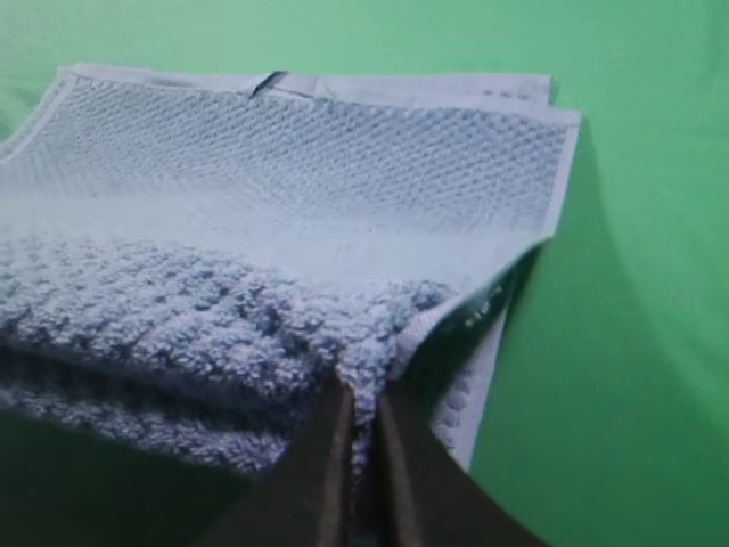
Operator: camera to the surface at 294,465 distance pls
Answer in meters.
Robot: 0.083
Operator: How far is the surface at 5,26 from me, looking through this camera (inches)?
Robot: 20.0
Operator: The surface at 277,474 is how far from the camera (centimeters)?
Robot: 8.1
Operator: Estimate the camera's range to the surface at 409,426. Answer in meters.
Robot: 0.095
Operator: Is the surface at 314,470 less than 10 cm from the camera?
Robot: yes
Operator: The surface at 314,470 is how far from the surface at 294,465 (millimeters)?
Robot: 4
